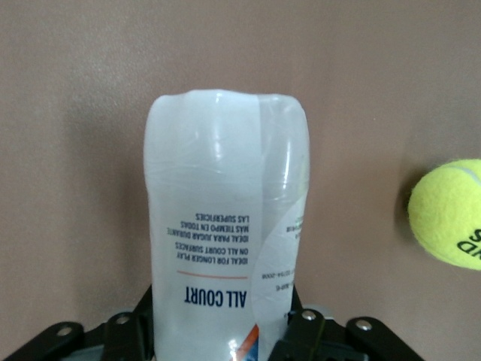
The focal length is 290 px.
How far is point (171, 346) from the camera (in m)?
0.109
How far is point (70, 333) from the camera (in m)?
0.103
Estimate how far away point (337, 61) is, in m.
0.181
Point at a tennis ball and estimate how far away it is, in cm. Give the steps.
Location: (445, 201)
Edge pixels: (444, 165), (444, 261)
Size in the image = 261 - 165 = 96 px
Real size ≈ 6.1 cm
Depth = focal length · real size / size in the image = 290 · 6.1 / 96 = 18.4 cm
